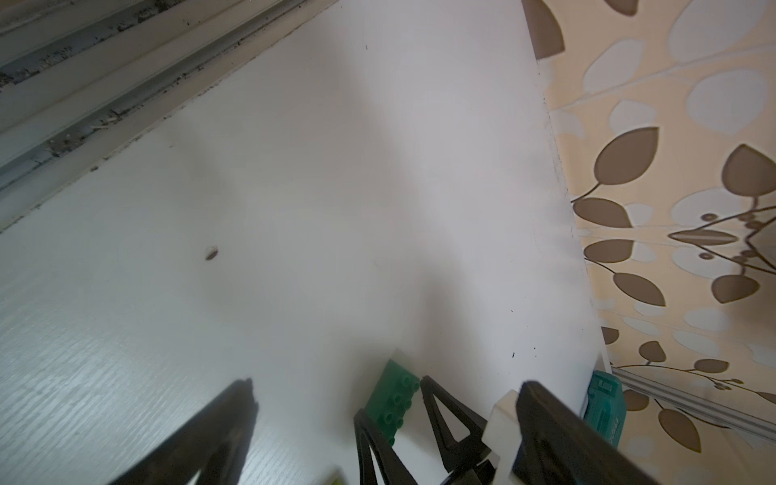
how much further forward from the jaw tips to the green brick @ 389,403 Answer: 9.4 centimetres
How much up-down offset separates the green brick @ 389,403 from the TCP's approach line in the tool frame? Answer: down: 14.5 centimetres
